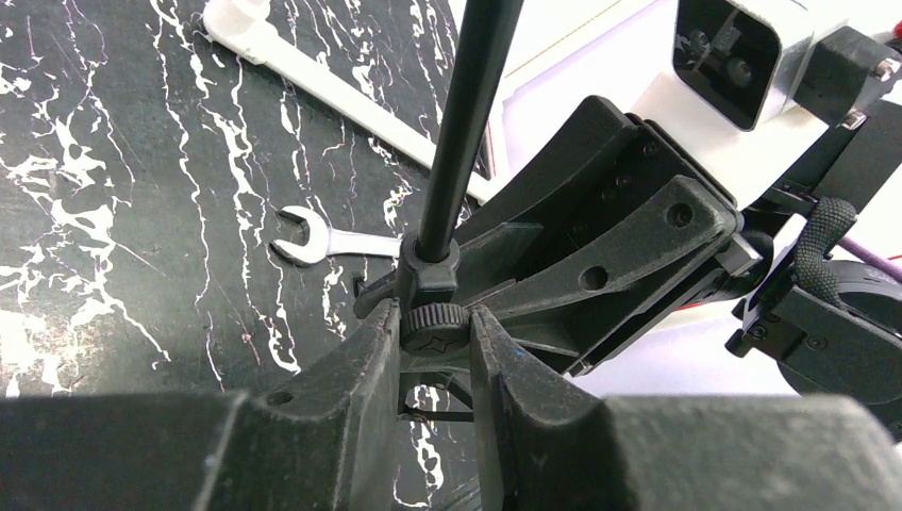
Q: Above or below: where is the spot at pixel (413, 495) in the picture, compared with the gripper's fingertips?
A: below
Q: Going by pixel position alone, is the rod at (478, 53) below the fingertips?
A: no
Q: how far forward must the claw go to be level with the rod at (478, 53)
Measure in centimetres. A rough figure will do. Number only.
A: 1
